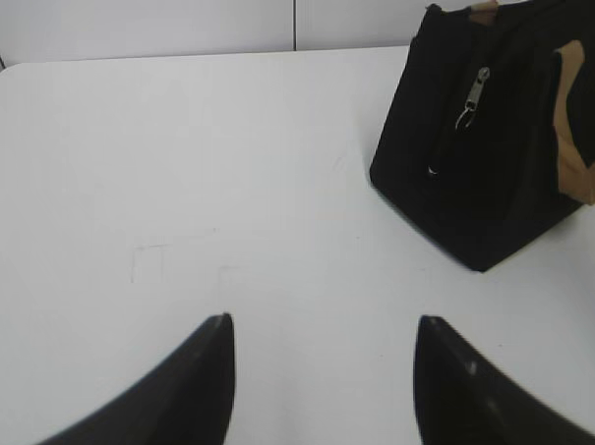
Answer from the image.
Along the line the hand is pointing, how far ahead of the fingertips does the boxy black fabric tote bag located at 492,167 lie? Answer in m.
0.251 metres
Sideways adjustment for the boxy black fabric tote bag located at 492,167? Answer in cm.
12.6 centimetres to the right
